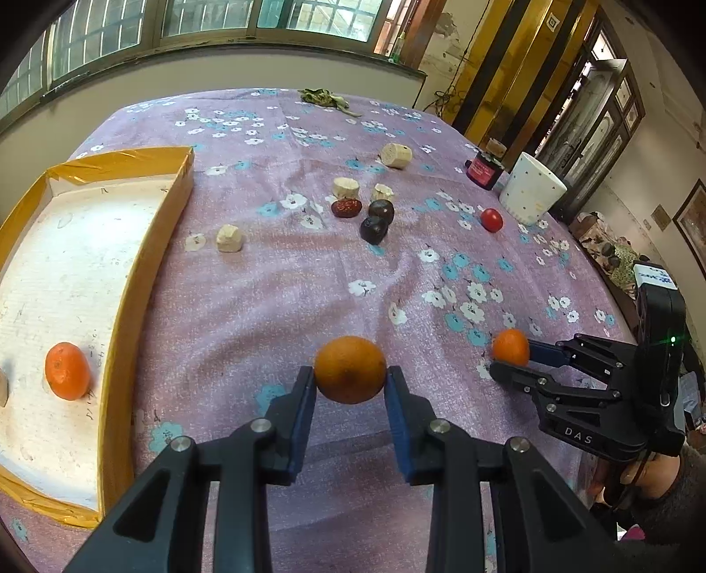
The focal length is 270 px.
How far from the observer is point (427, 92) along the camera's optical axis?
1.123 m

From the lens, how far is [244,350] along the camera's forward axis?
0.156 m

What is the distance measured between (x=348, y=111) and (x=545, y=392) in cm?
56.7

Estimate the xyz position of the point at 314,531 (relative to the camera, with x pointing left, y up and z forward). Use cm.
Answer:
(1.8, -12.2, 10.6)

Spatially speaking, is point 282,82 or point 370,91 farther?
point 370,91

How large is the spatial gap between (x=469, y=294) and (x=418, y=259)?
5.8 centimetres

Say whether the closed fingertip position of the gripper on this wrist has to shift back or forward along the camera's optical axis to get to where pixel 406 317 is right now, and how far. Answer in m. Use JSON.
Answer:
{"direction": "forward", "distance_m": 0.069}

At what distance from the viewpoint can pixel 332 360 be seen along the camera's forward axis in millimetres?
107

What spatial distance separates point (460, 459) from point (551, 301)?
12.76 inches

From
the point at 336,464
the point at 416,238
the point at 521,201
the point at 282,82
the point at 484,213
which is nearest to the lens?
the point at 336,464

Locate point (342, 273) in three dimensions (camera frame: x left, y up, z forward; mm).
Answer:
(5, 24, 210)

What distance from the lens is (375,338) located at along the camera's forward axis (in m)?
0.183

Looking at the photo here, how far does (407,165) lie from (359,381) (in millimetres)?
333

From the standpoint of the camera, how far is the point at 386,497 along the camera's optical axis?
0.414 ft

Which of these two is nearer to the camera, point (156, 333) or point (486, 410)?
point (156, 333)

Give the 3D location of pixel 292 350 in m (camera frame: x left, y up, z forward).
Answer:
(0.035, -0.029, 0.165)

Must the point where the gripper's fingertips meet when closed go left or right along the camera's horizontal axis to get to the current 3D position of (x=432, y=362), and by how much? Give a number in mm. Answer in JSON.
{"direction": "right", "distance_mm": 60}

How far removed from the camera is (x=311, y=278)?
200 mm

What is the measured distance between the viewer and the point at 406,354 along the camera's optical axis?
0.182 metres

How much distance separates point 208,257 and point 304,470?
0.163 m

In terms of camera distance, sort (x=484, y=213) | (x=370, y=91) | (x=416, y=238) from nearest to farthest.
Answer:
(x=416, y=238), (x=484, y=213), (x=370, y=91)

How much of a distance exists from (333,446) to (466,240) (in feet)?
0.842

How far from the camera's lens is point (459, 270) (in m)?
0.254

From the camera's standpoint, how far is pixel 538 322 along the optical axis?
0.246 m

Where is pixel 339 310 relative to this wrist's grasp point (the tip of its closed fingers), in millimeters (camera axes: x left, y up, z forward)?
(6, 30, 59)

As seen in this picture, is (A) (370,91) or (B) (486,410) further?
(A) (370,91)

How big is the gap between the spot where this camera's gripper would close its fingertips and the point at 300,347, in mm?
48
